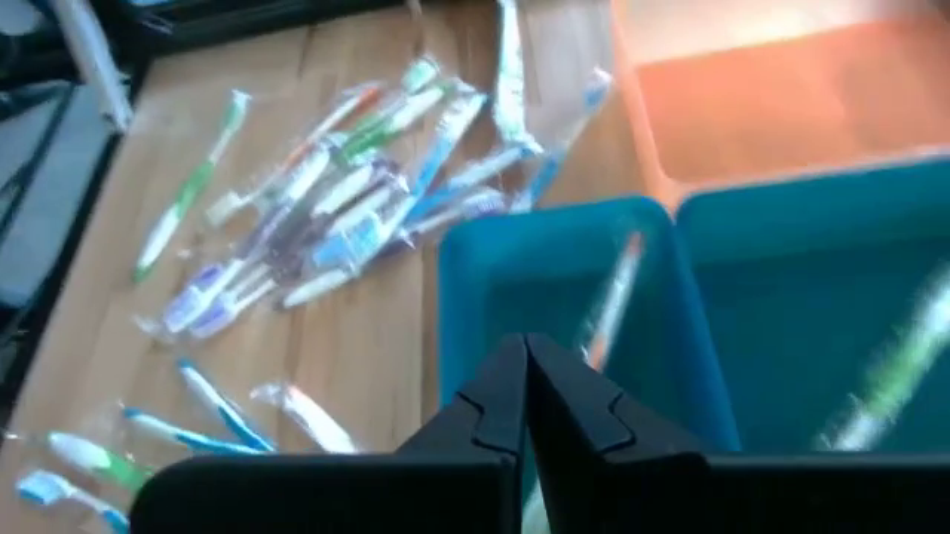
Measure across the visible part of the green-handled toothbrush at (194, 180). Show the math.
Real size ≈ 19.0 cm
Edge pixels: (135, 280), (245, 96)
Size in the image = √((245 - 135)² + (280 - 96)²) = 214 px
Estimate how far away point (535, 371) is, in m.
0.085
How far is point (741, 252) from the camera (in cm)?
28.9
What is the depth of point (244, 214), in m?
0.380
